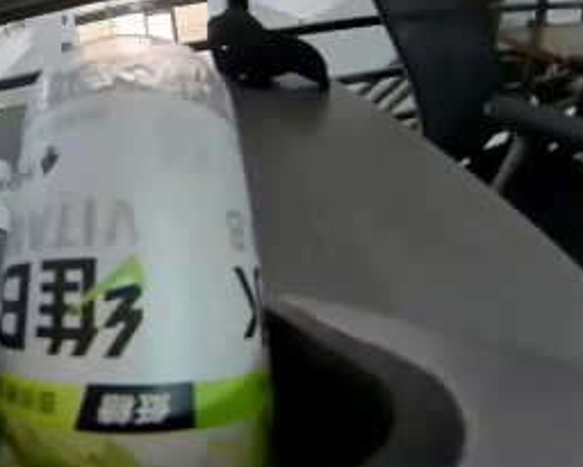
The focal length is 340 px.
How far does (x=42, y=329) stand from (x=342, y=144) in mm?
489

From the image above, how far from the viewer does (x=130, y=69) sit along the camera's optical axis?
84 mm

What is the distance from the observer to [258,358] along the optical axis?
95 millimetres

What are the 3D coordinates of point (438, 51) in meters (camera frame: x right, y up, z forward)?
(0.392, 0.411, 0.820)

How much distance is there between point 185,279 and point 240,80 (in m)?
0.644

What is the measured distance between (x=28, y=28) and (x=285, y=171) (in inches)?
303.94

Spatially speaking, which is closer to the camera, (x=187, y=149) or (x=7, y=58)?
(x=187, y=149)

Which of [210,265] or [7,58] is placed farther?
[7,58]

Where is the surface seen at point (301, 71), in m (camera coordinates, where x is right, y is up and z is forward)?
(0.034, 0.290, 0.616)

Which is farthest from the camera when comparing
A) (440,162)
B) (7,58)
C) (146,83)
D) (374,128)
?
(7,58)

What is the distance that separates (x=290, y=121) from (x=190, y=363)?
0.522 meters

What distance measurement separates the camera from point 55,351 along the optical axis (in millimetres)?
65

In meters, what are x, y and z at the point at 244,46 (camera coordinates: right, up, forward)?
(-0.065, 0.330, 0.568)

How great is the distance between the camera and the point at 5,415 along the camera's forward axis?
66mm

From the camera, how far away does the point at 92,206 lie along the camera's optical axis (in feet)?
0.242

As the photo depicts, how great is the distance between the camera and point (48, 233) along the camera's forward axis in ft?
0.232

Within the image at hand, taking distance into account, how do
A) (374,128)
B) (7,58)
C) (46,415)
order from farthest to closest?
(7,58), (374,128), (46,415)

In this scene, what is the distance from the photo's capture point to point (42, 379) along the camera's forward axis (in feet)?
0.211

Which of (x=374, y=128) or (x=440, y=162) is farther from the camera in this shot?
(x=374, y=128)

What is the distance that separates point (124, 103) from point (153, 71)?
1.4 centimetres

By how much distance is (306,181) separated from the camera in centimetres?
44.8

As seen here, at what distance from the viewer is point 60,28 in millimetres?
5116

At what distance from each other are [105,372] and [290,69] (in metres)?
0.632
